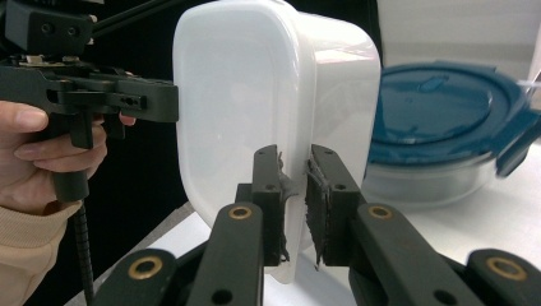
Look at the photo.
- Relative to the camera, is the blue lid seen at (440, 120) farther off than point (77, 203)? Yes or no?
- No.
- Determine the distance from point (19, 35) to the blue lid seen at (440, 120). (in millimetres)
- Roughly 297 mm.
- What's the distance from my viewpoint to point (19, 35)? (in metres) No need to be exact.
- Roughly 0.19 m.
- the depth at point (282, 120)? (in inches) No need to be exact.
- 4 in.
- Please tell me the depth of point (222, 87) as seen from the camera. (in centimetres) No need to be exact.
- 15 cm or so.
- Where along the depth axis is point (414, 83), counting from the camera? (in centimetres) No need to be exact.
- Depth: 25 cm.
